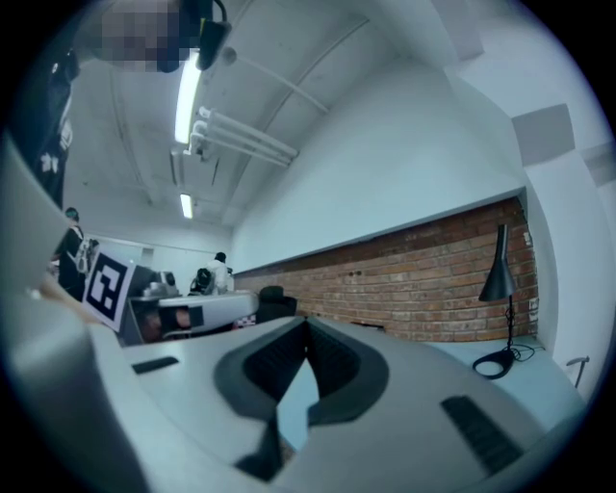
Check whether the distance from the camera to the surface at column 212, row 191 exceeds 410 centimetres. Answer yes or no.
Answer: No.
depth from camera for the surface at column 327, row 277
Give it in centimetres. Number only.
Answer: 122.4
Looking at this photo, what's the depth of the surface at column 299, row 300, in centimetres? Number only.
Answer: 147.8
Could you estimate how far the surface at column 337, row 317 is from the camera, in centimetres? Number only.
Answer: 107.2
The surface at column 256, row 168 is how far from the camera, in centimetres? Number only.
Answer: 224.9
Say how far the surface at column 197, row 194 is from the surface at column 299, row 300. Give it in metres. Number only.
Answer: 3.085
